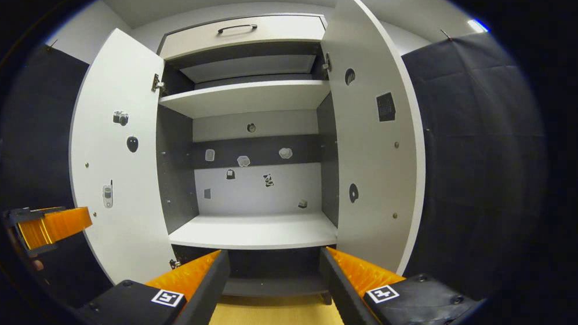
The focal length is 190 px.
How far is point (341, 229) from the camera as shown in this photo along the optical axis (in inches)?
15.59

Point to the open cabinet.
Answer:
(253, 228)

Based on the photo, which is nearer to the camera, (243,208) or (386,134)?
(386,134)

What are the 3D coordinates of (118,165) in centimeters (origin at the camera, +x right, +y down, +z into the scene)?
(-35.0, 0.4, 26.4)

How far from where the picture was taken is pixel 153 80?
14.15 inches

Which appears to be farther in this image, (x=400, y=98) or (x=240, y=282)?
(x=240, y=282)

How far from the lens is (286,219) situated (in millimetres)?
607

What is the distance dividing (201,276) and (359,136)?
12.33 inches

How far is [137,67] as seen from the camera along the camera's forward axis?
283mm

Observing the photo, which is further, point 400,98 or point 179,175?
point 179,175

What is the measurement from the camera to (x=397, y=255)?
174mm

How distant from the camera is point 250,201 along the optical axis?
67.5 cm

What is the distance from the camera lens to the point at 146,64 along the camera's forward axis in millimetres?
315

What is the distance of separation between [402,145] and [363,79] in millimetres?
148

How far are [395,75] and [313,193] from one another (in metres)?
0.579

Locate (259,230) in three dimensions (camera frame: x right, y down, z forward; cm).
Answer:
(-8.4, 22.7, 51.1)

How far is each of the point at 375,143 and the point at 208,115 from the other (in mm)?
607

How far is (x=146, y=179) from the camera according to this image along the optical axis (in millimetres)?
355
